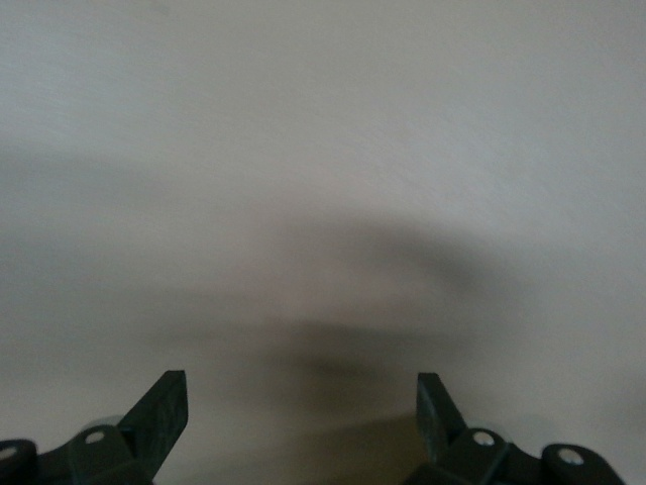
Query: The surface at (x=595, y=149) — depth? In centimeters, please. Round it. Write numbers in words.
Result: Twenty-nine centimetres
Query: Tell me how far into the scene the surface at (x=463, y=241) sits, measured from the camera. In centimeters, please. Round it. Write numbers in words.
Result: Twenty-eight centimetres
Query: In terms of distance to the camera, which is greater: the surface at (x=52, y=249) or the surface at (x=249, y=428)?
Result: The surface at (x=249, y=428)
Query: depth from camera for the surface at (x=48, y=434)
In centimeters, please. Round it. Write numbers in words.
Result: Twenty-five centimetres
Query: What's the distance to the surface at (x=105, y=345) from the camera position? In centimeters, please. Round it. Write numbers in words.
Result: Twenty-five centimetres
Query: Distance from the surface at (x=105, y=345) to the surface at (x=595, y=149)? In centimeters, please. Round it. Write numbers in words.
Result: Thirty-seven centimetres
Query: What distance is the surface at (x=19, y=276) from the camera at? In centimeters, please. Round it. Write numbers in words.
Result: Twenty-three centimetres
